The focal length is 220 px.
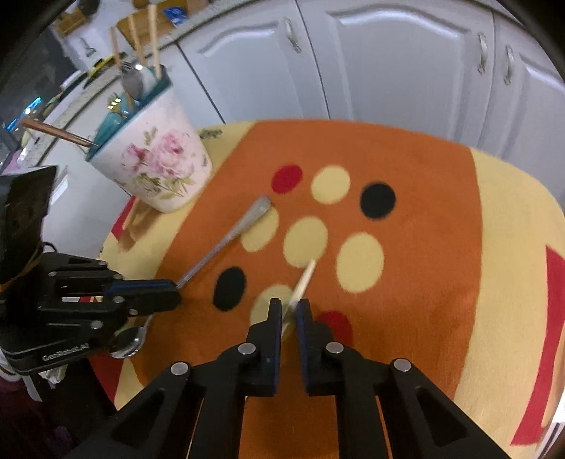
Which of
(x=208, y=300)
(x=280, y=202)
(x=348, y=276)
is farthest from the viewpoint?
(x=280, y=202)

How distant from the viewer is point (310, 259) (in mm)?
145

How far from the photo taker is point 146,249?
0.679ft

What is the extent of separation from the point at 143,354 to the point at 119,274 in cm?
7.5

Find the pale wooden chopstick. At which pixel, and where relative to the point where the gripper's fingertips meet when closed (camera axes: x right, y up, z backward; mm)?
(303, 278), offset (11, 19, -8)

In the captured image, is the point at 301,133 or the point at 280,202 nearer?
the point at 280,202

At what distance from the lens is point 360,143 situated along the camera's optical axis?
7.14 inches

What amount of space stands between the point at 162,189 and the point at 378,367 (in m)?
0.223

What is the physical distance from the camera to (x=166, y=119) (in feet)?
0.472

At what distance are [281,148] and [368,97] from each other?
431mm

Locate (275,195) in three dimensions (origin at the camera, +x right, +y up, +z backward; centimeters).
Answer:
(-0.8, 4.6, -18.0)

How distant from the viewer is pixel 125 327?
6.47 inches

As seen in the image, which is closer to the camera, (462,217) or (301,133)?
(462,217)

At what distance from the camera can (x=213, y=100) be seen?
66.2cm

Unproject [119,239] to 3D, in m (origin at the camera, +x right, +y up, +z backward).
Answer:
(-0.231, 0.015, -0.240)

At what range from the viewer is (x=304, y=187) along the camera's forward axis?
0.175 meters

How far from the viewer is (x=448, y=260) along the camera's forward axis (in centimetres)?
11.3

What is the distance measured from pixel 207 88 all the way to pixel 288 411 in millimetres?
909
